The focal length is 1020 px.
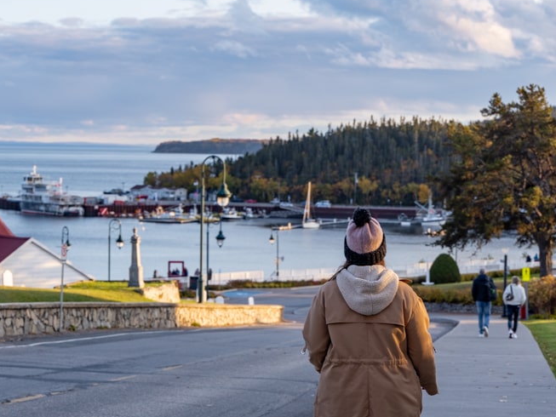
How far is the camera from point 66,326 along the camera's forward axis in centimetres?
2416

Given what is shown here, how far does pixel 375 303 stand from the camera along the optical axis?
17.8ft

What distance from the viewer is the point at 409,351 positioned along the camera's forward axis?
554 centimetres

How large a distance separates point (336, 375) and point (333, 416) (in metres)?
0.22

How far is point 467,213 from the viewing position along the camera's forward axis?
177 feet

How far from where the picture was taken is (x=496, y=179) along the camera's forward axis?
5369 centimetres

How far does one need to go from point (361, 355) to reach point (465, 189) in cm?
4978

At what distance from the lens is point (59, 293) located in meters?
29.6

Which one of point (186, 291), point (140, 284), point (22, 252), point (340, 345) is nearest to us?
point (340, 345)

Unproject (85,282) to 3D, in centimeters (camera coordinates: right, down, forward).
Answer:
(-855, 327, 4476)

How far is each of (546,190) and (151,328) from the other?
31278mm

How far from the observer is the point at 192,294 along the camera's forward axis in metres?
66.5

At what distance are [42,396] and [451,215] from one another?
47006 millimetres

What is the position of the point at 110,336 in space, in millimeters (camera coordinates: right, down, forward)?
(-3848, 2943, 23128)

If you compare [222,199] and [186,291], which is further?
[186,291]

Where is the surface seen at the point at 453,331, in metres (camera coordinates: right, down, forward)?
(4.74, 3.35, 28.01)

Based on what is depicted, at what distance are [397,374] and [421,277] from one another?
72.1m

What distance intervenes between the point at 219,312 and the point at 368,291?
98.4ft

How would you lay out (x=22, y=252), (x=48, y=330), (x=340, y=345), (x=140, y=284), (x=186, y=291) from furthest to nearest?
(x=186, y=291)
(x=22, y=252)
(x=140, y=284)
(x=48, y=330)
(x=340, y=345)

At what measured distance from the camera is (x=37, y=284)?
5284 cm

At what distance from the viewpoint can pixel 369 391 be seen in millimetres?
5379

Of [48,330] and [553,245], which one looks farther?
[553,245]

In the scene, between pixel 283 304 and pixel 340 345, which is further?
pixel 283 304
